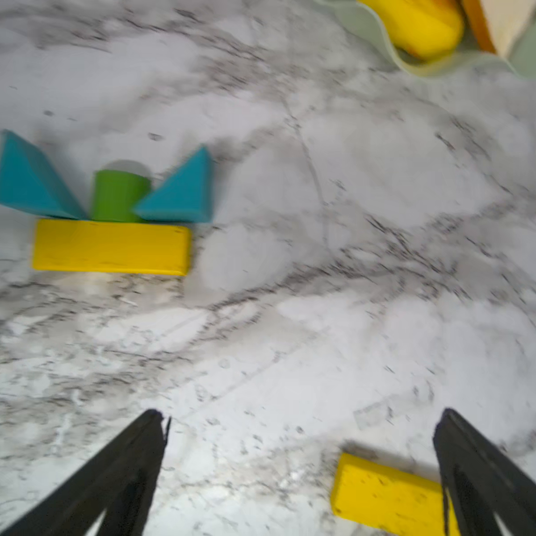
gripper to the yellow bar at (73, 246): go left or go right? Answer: left
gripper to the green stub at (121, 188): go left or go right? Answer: left
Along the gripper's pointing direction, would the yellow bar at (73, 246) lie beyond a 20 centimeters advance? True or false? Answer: false
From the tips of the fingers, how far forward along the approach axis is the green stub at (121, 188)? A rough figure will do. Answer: 13 centimeters
